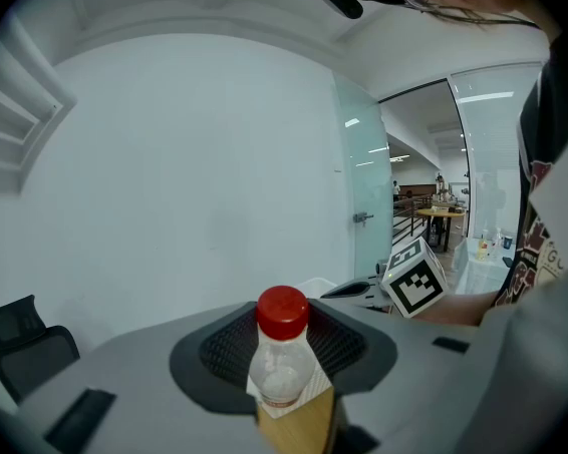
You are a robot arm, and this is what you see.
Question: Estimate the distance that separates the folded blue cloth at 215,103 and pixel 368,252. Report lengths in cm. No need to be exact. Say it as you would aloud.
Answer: No folded blue cloth in view

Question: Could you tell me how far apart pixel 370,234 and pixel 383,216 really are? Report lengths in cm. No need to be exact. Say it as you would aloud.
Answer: Thirty-three centimetres

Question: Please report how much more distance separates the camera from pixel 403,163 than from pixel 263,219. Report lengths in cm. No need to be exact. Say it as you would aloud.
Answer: Three hundred thirty centimetres

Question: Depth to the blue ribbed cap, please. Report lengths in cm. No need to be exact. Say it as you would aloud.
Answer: Not visible

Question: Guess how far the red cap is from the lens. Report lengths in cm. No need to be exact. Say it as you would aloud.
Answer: Ten centimetres

